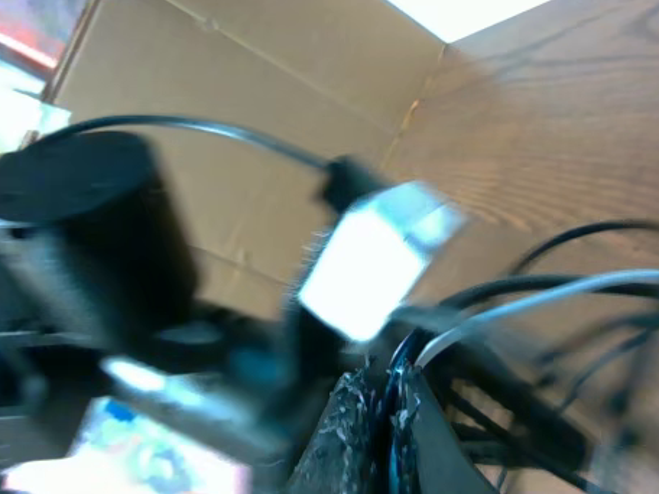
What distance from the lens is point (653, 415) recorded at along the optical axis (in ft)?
1.01

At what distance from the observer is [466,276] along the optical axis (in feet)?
1.86

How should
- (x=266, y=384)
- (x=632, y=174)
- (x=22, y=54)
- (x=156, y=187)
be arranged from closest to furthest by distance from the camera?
(x=156, y=187) → (x=266, y=384) → (x=632, y=174) → (x=22, y=54)

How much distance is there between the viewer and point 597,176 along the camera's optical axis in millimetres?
441

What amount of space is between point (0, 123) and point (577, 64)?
2.868 ft

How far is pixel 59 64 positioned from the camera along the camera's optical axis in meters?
0.80

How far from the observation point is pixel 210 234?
36.24 inches

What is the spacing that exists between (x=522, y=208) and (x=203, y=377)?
0.45 metres

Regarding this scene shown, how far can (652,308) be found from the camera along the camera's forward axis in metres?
0.34

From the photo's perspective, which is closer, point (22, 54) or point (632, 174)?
point (632, 174)

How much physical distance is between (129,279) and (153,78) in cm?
78.4

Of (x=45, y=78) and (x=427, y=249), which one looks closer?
(x=427, y=249)

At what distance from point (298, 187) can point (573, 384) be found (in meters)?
0.67

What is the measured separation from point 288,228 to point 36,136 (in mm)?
455

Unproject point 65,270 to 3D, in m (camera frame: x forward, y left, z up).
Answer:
(0.141, 0.076, -0.007)

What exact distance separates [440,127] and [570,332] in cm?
50.2

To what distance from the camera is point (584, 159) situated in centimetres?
46.6

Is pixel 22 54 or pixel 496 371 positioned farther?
pixel 22 54

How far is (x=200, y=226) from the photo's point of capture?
35.90 inches

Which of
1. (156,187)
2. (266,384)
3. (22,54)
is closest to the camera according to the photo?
(156,187)

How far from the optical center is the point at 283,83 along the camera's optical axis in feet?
2.91

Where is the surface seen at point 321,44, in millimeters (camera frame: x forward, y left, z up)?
(888, 14, 387)

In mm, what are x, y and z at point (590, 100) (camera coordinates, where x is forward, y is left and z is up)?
(493, -289, 162)
